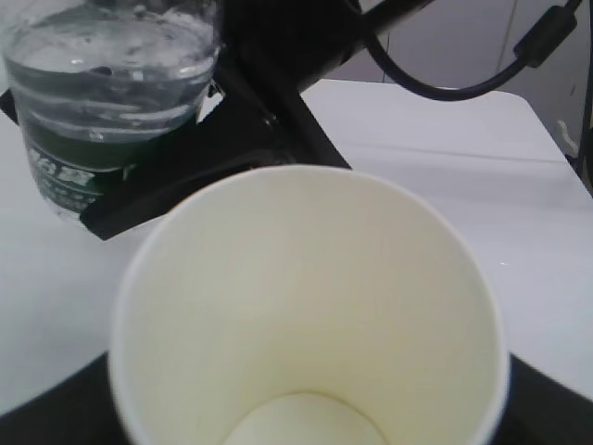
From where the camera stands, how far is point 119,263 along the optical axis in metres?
0.29

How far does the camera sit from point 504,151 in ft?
1.42

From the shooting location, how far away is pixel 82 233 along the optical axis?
1.023 ft

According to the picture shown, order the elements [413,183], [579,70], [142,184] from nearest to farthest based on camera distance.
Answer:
[142,184], [413,183], [579,70]

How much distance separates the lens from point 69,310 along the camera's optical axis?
0.25 m

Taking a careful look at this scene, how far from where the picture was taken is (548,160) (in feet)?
1.38

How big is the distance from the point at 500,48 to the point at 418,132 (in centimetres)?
118.6

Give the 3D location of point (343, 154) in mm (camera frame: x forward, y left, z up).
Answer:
(417, -43, 49)

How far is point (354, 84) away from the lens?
22.86 inches

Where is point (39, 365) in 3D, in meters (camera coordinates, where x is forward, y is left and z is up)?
(0.218, 0.122, -0.075)

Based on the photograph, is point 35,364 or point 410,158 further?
point 410,158

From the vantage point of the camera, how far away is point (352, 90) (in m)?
0.56

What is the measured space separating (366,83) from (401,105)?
0.07 m

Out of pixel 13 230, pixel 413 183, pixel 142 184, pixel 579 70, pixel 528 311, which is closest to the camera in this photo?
pixel 142 184

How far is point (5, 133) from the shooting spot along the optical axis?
43.4 centimetres

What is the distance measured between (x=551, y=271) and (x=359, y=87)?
352 millimetres

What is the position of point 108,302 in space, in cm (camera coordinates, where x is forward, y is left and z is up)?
(25.9, 10.6, -5.4)

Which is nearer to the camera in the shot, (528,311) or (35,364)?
(35,364)

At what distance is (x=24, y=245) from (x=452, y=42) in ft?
4.43

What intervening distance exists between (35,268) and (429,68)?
1.34 meters

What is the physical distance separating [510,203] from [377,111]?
200 millimetres

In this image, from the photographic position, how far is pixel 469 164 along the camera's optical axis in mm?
409
